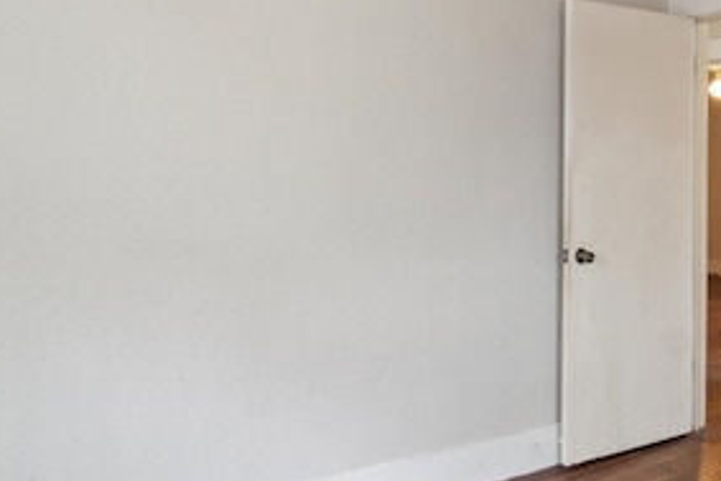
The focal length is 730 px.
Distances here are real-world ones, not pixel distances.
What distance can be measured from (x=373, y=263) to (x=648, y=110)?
4.82 feet

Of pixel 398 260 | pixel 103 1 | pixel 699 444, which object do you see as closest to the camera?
pixel 103 1

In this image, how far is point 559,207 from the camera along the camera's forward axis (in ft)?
10.1

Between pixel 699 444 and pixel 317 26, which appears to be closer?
pixel 317 26

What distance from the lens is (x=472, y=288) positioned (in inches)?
116

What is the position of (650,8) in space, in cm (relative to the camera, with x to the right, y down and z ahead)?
(141, -112, 326)

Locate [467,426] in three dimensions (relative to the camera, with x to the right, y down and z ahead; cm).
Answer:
(45, 75, 297)

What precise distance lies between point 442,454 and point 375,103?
1.40 meters

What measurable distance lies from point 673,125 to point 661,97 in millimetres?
158

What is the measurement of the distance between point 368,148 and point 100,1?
97cm

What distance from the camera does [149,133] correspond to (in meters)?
2.39

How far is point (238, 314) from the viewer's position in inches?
100

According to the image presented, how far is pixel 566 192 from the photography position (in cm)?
298

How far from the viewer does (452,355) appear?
2.92m

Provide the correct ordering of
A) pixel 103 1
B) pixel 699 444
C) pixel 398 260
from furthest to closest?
pixel 699 444, pixel 398 260, pixel 103 1

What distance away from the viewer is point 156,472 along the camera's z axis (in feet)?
8.15

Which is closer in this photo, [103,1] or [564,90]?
[103,1]

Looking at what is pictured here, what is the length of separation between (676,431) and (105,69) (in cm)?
285

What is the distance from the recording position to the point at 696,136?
3289 mm

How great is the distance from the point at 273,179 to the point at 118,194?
0.48 m

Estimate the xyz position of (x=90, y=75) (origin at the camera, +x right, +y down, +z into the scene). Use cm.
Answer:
(-78, -50, 231)

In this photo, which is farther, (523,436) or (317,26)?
(523,436)

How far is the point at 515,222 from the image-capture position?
9.87 ft
